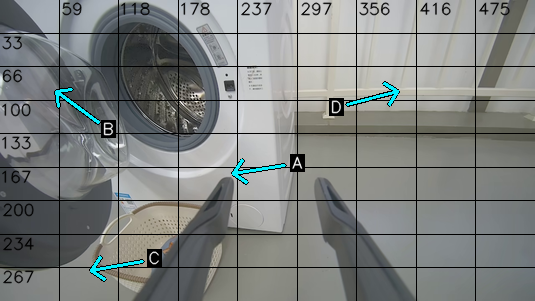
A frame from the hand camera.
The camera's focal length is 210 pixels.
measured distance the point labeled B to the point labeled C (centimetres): 56.1
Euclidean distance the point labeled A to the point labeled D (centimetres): 107.5
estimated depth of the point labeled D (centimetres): 112.8
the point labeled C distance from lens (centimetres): 58.5
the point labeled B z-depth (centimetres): 30.3
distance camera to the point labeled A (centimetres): 53.5
